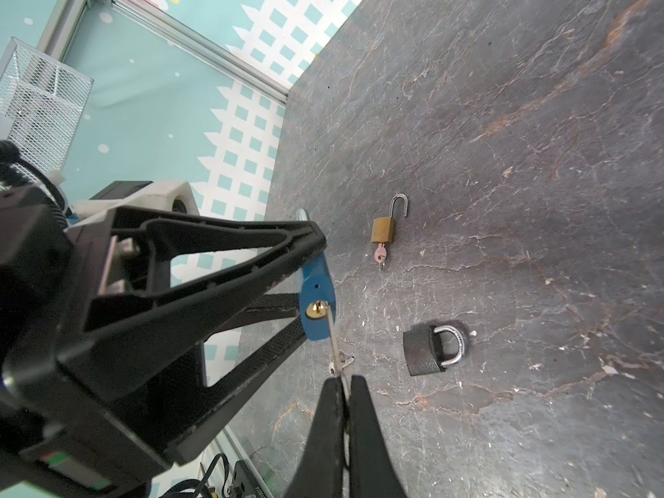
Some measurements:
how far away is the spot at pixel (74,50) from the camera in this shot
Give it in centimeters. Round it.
55 centimeters.

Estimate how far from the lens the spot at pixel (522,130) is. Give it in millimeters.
194 millimeters.

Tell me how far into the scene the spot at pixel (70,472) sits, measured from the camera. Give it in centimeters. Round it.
8 centimeters.

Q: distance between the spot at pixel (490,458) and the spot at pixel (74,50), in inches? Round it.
33 inches.

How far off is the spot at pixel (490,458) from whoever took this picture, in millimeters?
171 millimeters.

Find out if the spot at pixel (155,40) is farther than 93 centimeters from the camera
No.

